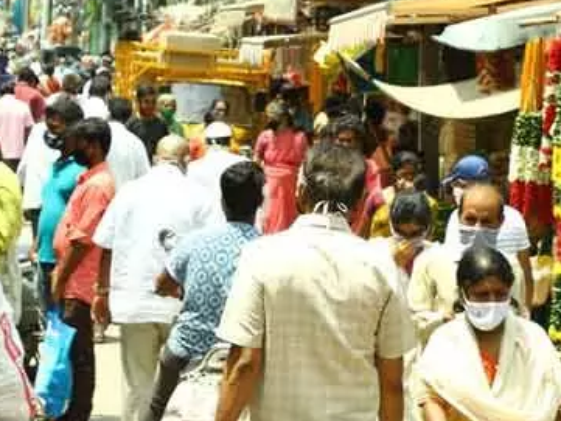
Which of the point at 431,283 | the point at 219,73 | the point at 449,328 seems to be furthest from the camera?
the point at 219,73

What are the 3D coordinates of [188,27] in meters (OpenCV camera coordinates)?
(-1.59, -3.17, 29.12)

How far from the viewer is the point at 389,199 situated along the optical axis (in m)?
11.2

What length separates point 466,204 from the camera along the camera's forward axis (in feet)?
25.0

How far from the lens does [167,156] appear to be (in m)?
9.25

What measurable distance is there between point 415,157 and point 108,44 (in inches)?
1624

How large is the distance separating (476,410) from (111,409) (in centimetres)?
547

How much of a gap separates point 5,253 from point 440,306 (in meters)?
3.13

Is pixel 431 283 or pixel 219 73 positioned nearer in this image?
pixel 431 283

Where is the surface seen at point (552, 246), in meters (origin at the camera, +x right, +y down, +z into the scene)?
(1.83, 0.24, 11.31)

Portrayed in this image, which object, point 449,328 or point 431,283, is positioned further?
point 431,283

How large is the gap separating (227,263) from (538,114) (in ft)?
16.5

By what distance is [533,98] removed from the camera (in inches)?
445

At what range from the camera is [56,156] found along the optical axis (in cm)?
1273

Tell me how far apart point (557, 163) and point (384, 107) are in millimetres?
7255

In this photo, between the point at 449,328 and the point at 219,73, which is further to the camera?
the point at 219,73

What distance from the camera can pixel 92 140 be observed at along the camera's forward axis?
954cm

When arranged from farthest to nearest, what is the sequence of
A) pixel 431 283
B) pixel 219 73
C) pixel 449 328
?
pixel 219 73 > pixel 431 283 > pixel 449 328

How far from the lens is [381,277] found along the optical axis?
5441 millimetres

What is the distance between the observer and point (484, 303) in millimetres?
5711

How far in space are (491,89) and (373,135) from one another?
131 cm

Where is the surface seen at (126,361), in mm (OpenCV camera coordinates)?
(-790, 773, 8772)

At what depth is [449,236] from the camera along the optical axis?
317 inches
